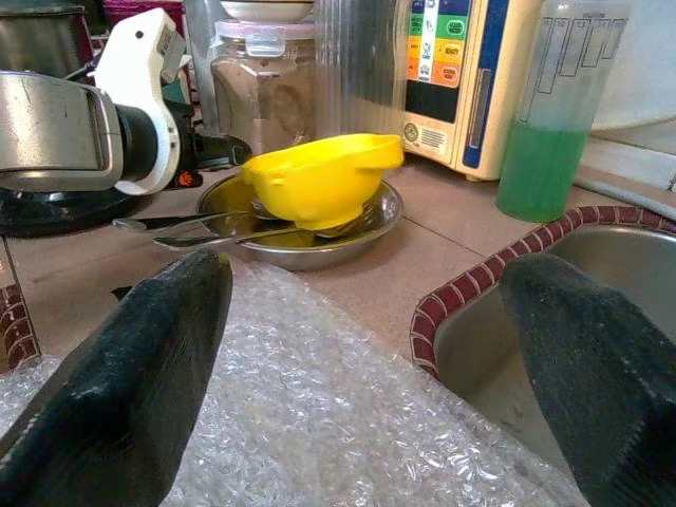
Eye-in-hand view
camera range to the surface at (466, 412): 18 centimeters.
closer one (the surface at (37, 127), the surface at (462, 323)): The surface at (37, 127).
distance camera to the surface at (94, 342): 6 centimeters.
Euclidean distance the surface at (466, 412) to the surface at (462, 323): 12 centimeters.
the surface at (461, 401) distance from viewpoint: 18 centimeters.
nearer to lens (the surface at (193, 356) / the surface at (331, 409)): The surface at (193, 356).
